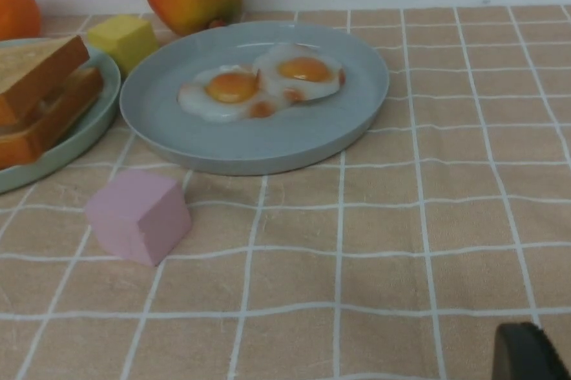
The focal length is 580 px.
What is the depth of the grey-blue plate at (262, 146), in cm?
40.0
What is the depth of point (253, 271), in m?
0.309
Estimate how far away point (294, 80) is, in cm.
42.1
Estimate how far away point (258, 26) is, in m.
0.483
